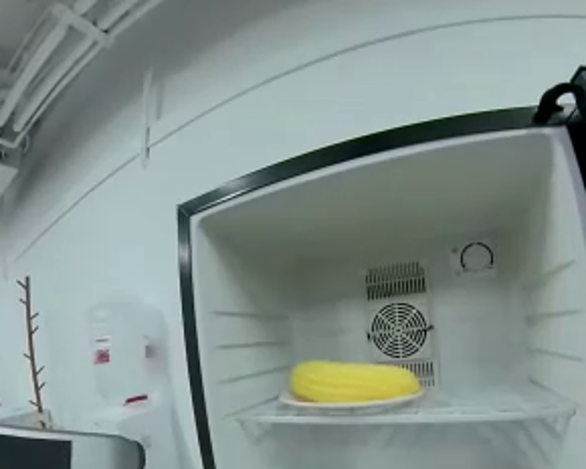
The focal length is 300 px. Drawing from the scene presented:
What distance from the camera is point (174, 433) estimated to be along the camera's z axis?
107.6cm

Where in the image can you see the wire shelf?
[512, 413]

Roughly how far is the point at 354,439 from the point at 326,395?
182 mm

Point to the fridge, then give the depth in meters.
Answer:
(296, 279), 0.512 meters

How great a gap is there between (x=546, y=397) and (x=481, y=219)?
236 millimetres

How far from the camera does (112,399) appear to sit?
3.381 feet

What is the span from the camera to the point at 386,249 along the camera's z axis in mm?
457

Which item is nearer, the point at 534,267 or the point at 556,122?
the point at 556,122

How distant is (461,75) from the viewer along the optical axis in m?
0.959

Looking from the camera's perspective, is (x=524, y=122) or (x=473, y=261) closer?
(x=524, y=122)

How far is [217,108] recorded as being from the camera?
56.80 inches

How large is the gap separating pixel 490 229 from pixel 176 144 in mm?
1459

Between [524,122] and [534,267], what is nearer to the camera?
[524,122]

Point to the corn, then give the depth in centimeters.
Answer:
[352, 383], 28.2 centimeters

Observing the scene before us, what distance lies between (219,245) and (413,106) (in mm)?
908

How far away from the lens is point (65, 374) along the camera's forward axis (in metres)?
1.590

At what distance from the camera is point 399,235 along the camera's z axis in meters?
0.441

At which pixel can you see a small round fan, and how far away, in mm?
(395, 330), 412 mm

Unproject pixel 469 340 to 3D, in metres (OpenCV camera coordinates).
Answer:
(0.248, 0.135, 0.366)

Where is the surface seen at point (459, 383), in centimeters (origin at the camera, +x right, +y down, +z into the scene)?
(23.7, 19.7, 35.4)

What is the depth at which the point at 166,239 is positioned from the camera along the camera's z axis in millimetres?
1378

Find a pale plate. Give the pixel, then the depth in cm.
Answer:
(403, 401), 24.5 cm
